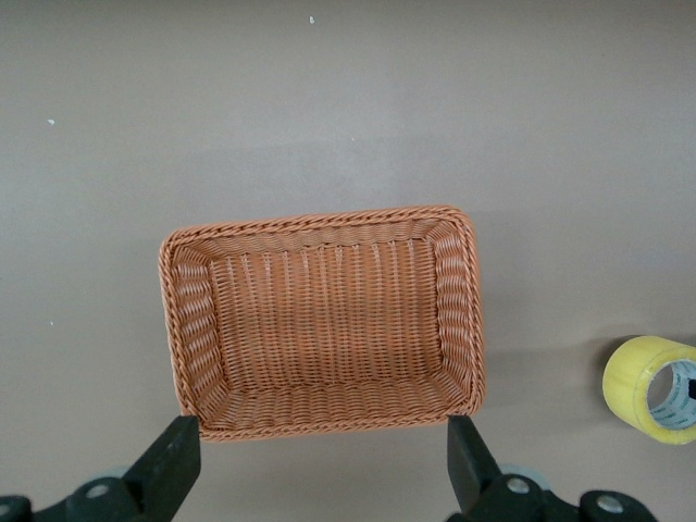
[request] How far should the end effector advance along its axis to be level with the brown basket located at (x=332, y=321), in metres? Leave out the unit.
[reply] 0.348
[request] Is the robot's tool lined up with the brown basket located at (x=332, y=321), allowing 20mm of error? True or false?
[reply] False
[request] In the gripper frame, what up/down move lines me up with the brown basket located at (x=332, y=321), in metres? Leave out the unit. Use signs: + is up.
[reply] -0.036
